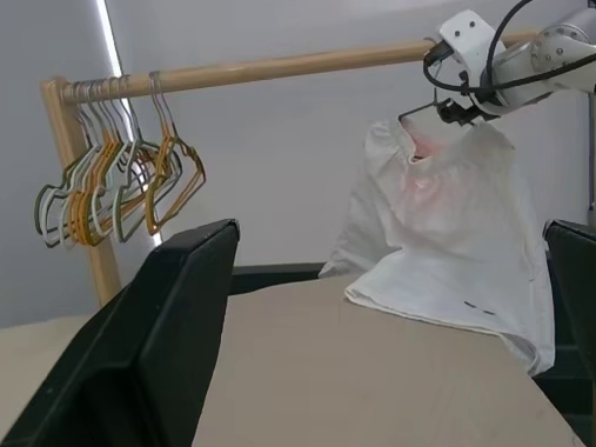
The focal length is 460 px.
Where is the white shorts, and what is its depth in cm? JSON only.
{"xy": [460, 240], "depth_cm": 62.8}
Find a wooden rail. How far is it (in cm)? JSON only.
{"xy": [288, 66], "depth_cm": 61.5}
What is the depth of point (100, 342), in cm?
6.3
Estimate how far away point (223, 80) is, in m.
0.622
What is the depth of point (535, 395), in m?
0.377
